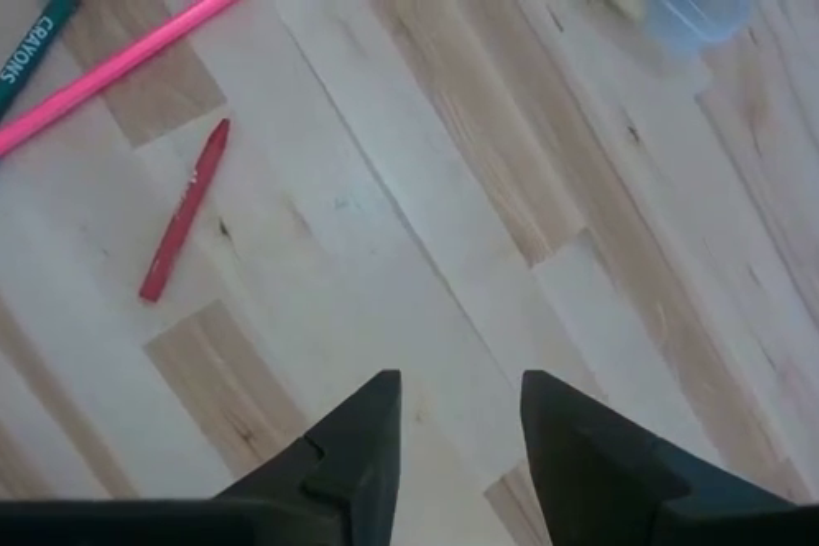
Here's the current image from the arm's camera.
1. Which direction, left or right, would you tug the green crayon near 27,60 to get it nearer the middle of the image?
Right
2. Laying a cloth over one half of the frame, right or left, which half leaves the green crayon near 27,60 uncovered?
Right
